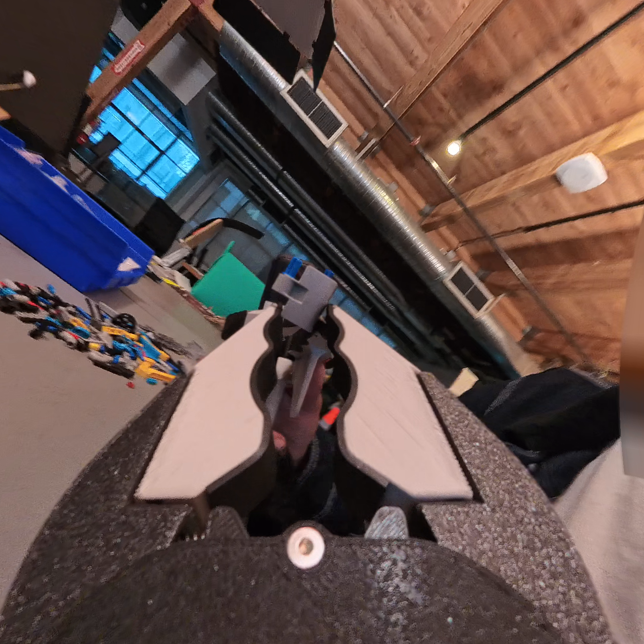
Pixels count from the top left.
Prompt: Tell me which of the spot at pixel [535, 284] and the spot at pixel [229, 29] is more distant from the lens. Format: JSON
Response: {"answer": "spot at pixel [535, 284]"}

Prompt: Tell me which of the spot at pixel [551, 267] and the spot at pixel [594, 238] is more distant from the lens. Format: JSON
Response: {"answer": "spot at pixel [551, 267]"}

Prompt: Along the viewing direction, how far away is the spot at pixel [388, 148]? Give it in meters. Roughly is fine. Format: JSON
Response: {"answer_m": 4.1}

Prompt: Along the viewing direction, how far away is the spot at pixel [572, 265]? Give it in meters. Roughly is fine. Format: JSON
Response: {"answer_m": 3.6}

Prompt: How far do you reckon the spot at pixel [572, 265] is from the spot at pixel [229, 29]? Give it in meters. Roughly is fine. Format: JSON
Response: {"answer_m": 4.2}

Prompt: Can you tell how far the spot at pixel [103, 74] is from the camera? Give it in meters. Roughly is fine. Format: JSON
Response: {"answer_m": 3.5}

